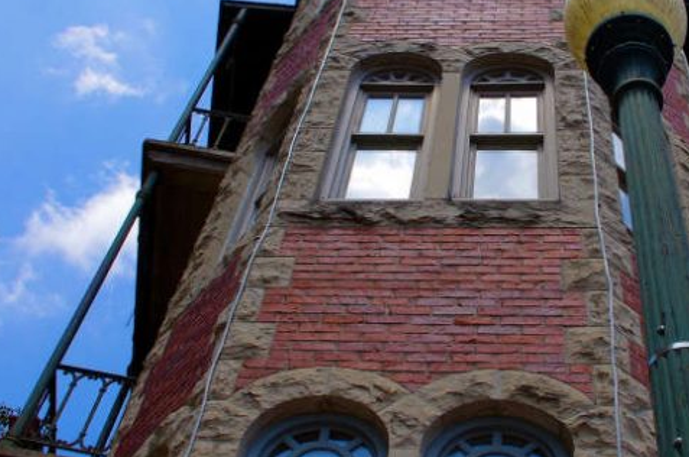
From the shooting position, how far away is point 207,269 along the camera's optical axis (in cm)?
915

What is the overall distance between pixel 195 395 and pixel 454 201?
2443 millimetres

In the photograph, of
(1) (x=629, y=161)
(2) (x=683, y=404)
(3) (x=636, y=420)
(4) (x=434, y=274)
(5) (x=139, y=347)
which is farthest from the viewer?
(5) (x=139, y=347)

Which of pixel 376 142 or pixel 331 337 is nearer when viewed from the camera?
pixel 331 337

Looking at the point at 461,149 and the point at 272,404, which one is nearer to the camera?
the point at 272,404

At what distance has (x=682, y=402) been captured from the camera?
2908mm

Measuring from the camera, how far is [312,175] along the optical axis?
8.91 metres

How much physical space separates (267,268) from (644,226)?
4669 mm

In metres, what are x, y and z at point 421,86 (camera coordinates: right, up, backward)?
(0.69, 1.28, -10.18)

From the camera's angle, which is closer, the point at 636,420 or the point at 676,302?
the point at 676,302

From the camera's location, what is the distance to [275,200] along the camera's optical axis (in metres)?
8.59

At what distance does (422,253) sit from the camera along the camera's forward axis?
25.5 feet

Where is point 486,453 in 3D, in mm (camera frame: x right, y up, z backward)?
(784, -1247, -6286)

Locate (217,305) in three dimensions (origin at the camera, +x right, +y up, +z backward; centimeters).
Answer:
(-88, -54, -814)

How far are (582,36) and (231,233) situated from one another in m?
5.87

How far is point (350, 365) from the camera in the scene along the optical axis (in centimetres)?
687

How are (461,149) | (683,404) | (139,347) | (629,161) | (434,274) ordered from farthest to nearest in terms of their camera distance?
(139,347), (461,149), (434,274), (629,161), (683,404)

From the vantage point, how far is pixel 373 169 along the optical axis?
9.15 metres

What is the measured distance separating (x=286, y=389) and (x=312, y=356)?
1.08 feet

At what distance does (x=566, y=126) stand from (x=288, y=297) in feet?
9.66

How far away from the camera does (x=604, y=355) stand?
6.64 metres

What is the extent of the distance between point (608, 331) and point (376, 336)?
4.70 ft

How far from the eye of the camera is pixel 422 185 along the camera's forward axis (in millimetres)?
8679
